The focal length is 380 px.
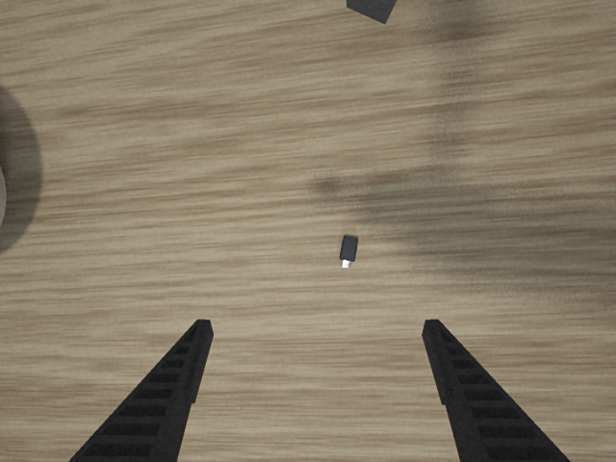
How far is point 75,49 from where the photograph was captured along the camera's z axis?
37.4 cm

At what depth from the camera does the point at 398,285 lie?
1.153ft

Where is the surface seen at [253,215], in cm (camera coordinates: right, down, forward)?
(-5.3, -1.5, 36.5)

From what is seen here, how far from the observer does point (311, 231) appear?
1.175 ft

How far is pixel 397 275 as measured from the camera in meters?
0.351

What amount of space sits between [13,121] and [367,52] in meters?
0.365

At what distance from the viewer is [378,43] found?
33.4 centimetres

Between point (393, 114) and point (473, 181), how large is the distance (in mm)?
93

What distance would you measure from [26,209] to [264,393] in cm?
31.5

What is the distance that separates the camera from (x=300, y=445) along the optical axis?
1.247 ft

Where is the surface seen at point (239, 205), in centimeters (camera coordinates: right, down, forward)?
(-6.7, -2.5, 36.6)

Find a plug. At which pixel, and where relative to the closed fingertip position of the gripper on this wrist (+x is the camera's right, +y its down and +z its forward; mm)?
[348,250], offset (34, -22, 192)

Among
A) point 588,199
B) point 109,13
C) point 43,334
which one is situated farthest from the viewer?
point 43,334

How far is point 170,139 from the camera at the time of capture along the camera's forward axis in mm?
369

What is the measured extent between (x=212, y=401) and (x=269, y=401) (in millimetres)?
60

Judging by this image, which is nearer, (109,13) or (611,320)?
(611,320)

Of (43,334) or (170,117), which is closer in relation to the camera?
(170,117)

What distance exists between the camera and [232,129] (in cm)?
36.0
